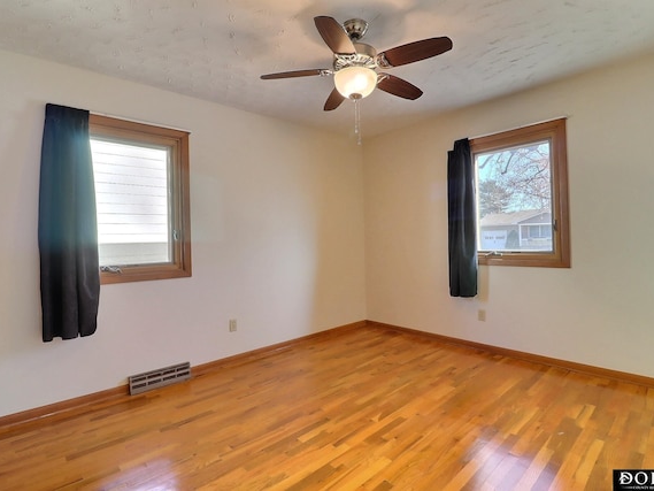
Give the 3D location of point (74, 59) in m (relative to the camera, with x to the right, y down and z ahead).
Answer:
(-1.75, -1.29, 2.43)

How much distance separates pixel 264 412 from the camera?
7.92 feet

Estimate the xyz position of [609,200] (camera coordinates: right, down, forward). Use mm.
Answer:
(2245, -356, 2771)

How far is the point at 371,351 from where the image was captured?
11.9ft

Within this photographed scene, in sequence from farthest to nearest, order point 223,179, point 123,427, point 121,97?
point 223,179 → point 121,97 → point 123,427

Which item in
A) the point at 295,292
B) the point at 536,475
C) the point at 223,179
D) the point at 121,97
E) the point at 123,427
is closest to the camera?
the point at 536,475

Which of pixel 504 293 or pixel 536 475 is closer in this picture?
pixel 536 475

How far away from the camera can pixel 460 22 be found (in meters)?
2.10

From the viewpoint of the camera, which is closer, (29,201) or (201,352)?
(29,201)

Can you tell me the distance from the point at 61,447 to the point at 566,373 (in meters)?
3.68

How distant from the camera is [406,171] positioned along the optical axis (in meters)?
4.17

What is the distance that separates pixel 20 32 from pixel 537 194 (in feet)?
13.2

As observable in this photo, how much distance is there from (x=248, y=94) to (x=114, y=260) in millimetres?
1783

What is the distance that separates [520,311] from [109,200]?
12.2 feet

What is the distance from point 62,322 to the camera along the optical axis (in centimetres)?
237

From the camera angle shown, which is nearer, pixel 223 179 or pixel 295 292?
pixel 223 179

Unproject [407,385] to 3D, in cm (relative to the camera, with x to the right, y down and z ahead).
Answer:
(64, 111, 276)

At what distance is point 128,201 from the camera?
285 centimetres

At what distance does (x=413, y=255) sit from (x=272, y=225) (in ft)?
5.55

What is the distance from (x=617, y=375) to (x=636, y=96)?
216 cm

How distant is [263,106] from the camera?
11.0 feet

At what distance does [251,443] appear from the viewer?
2048 millimetres

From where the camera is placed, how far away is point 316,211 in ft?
13.6
